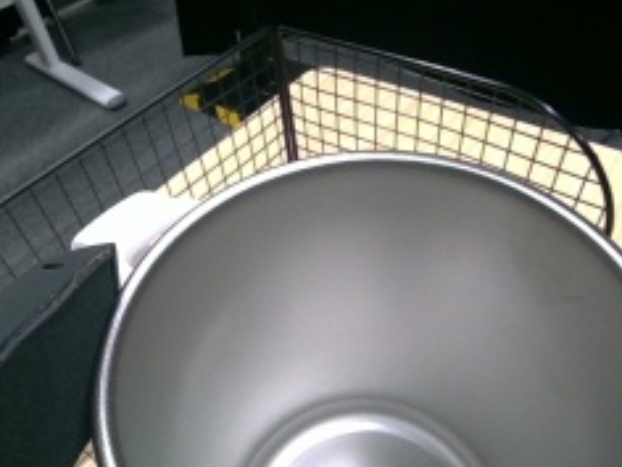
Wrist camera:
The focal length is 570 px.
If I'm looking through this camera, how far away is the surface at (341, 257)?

10.5 cm.

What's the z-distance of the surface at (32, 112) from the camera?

185.7 cm.

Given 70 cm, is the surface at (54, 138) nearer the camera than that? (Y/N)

N.

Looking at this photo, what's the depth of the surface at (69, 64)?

204.7 cm.

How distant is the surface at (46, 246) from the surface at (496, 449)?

143.1 cm.

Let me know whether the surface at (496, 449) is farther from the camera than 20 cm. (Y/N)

N.

